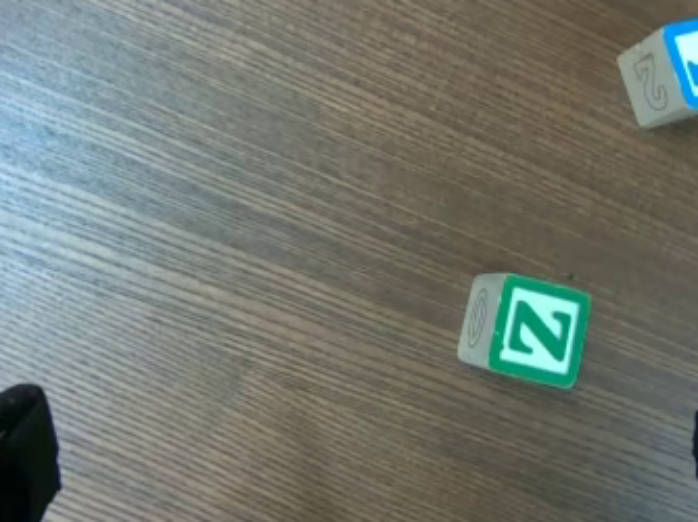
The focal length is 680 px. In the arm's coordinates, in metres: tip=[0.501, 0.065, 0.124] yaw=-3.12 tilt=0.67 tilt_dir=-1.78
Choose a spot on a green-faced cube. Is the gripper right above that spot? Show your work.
Green-faced cube: at (523, 333)
Going straight down, the gripper lands at: (311, 359)
Error right in the image ≈ 0.062 m
Error up in the image ≈ 0.010 m
Image right, in the arm's axes = (cos(yaw), sin(yaw)) = (cos(-3.12), sin(-3.12)) = (-1.000, -0.022)
Image up, in the arm's axes = (-sin(yaw), cos(yaw)) = (0.022, -1.000)
Move = error right · image right + error up · image up = 0.062 · (-1.000, -0.022) + 0.010 · (0.022, -1.000) = (-0.062, -0.011) m
Target = tip + move = (0.501, 0.065) + (-0.062, -0.011) = (0.439, 0.054) m
Distance to move = √((-0.062)² + (-0.011)²) = 0.063 m
Lined up (within 0.02 m)? 0.063 ≥ 0.02, so no
